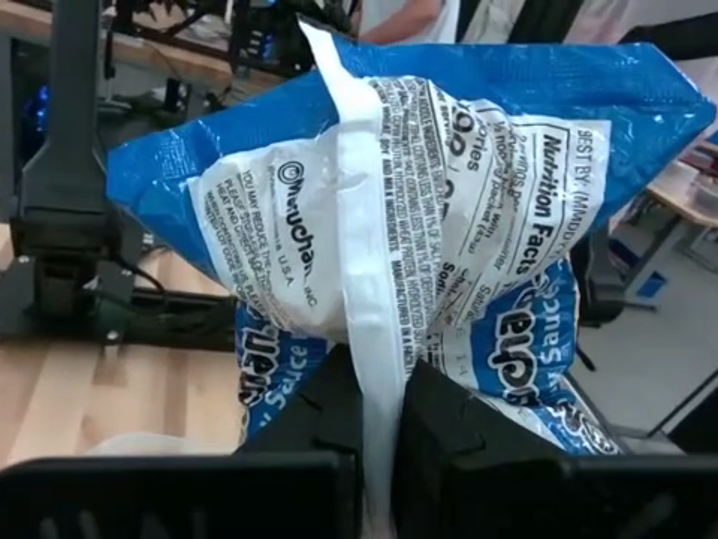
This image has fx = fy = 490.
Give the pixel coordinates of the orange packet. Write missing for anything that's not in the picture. missing
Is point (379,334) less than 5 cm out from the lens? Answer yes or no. no
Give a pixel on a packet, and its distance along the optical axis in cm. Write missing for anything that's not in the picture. (440,195), 9.4 cm
